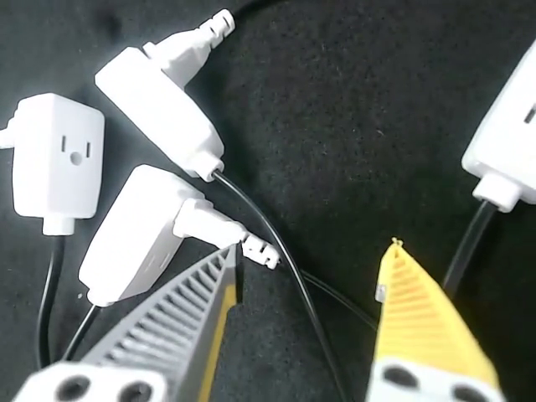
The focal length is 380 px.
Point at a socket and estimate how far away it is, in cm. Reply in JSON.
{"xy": [58, 154], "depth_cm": 15.2}
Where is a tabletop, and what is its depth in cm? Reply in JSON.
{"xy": [352, 100], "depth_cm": 14.4}
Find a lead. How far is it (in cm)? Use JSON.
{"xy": [297, 272], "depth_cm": 13.2}
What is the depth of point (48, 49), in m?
0.19
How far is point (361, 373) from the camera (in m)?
0.13
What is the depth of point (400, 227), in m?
0.13
